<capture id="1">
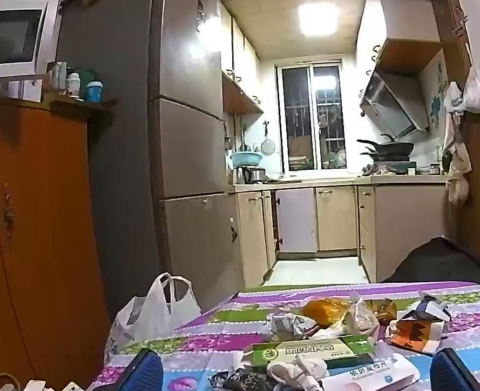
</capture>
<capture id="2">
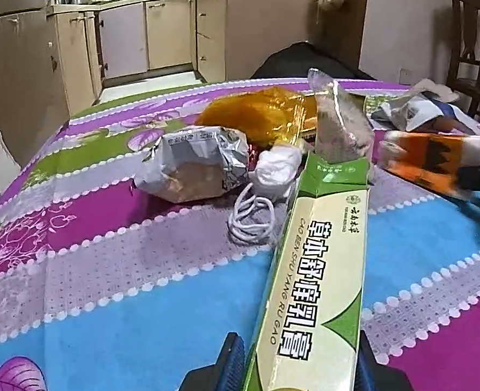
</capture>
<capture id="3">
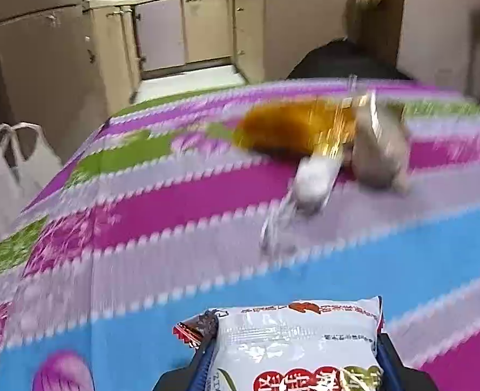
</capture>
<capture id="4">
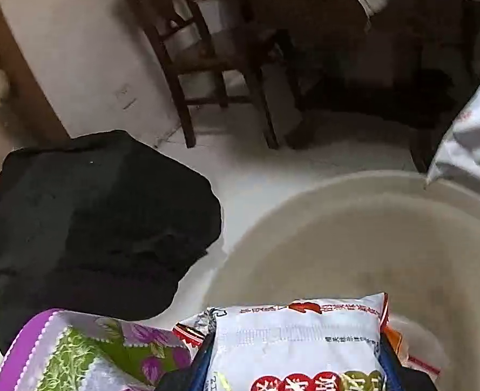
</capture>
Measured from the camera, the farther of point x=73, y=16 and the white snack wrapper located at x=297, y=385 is point x=73, y=16.
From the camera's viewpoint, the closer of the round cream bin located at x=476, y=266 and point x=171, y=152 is the round cream bin located at x=476, y=266.
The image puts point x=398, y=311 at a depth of thirty-three centimetres.
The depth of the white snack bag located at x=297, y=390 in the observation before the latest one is eight centimetres.
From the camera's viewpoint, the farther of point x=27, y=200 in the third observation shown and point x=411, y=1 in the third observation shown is point x=411, y=1 in the third observation shown.
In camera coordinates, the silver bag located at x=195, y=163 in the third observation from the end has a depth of twenty-one centimetres.
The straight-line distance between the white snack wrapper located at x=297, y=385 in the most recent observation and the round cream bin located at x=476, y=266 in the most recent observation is twenty-two centimetres.
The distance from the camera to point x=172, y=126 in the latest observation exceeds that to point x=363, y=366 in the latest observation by one hundred fifty-eight centimetres.
